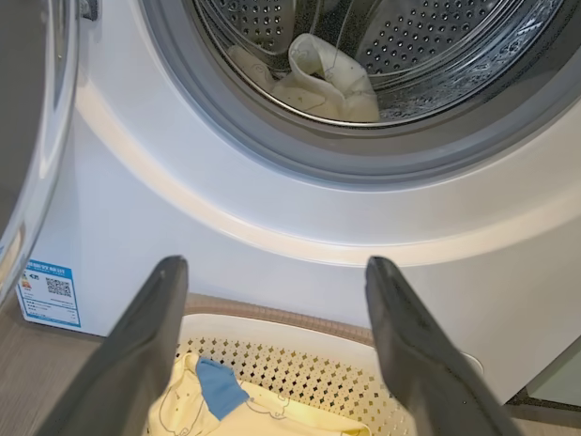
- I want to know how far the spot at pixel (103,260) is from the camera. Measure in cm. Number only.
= 46.2
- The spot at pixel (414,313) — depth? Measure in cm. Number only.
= 8.5
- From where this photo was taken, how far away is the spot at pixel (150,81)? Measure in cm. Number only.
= 34.8
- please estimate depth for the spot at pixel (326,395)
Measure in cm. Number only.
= 52.9
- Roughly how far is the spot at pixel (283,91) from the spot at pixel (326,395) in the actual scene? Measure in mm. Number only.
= 351
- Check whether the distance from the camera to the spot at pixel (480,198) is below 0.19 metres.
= No.
